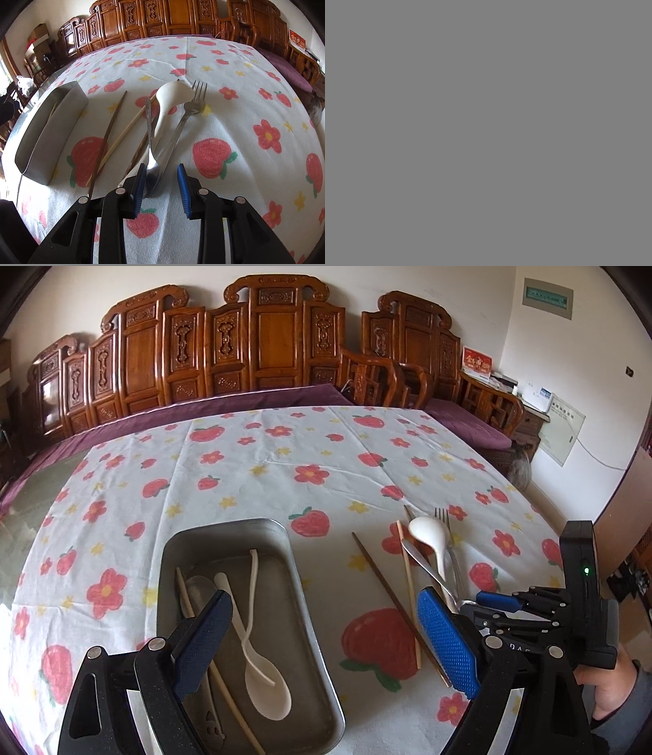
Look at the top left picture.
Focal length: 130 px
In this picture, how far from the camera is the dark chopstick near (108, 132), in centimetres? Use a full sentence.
The camera sees the dark chopstick near (108, 132) at a depth of 17.3 centimetres.

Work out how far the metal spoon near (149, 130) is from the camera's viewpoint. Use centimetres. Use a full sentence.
In camera coordinates, the metal spoon near (149, 130) has a depth of 15.9 centimetres.

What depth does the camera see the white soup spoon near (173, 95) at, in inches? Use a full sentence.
The white soup spoon near (173, 95) is at a depth of 6.4 inches.

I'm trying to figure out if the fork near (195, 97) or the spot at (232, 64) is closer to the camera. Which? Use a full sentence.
In this photo, of the fork near (195, 97) and the spot at (232, 64), the one closer to the camera is the fork near (195, 97).

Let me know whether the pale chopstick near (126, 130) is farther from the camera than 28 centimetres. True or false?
false

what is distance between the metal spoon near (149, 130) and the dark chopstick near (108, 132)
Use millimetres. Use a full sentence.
Going straight from the metal spoon near (149, 130) to the dark chopstick near (108, 132) covers 65 millimetres.

